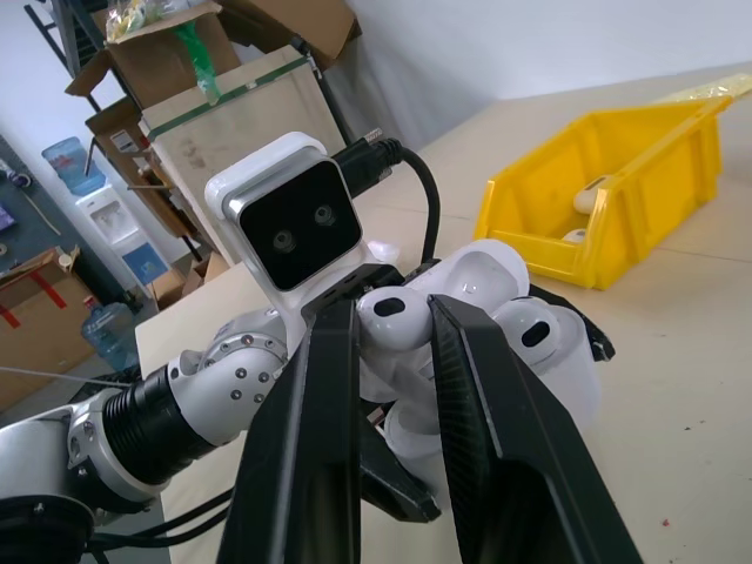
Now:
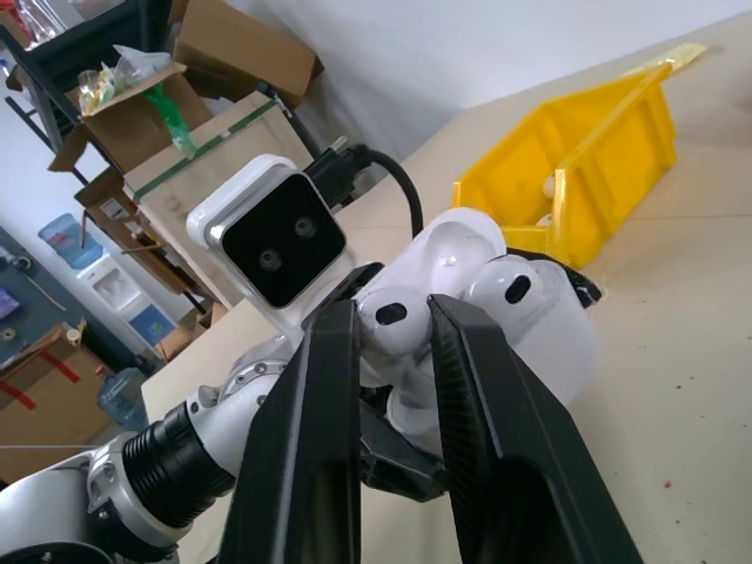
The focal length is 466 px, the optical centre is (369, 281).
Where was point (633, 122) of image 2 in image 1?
[682, 151]
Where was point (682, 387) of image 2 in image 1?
[690, 428]
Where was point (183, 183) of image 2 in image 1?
[202, 129]
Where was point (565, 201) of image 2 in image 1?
[602, 222]
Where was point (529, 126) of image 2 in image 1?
[572, 134]
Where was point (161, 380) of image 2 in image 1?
[154, 325]
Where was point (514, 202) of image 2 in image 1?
[543, 210]
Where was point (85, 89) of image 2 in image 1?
[113, 14]
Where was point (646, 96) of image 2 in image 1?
[701, 127]
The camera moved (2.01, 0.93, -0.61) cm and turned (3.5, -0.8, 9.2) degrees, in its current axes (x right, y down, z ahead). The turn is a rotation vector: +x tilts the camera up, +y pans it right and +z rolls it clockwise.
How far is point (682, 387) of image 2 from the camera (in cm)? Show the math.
Same point in image 1: (690, 428)
Lens distortion: small
Corrected for the turn = (690, 428) rotated by (-3.5, 0.8, -9.2) degrees = (728, 406)
Disparity in x = 728 − 682 = 46 px
Pixels from centre = 728 − 369 = 359 px
Depth = (focal length × move right − pixels from centre × move ahead) / disparity = (466 × 2.01 − 359 × (-0.61)) / 46 = (936.66 − (-218.99)) / 46 = 1155.65 / 46 = 25.1 cm
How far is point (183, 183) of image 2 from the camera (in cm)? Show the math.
Same point in image 1: (202, 129)
Lens distortion: small
Corrected for the turn = (202, 129) rotated by (-3.5, 0.8, -9.2) degrees = (192, 188)
Disparity in x = 192 − 183 = 9 px, too small to triangulate
Estimated depth ≈ 98.2 cm
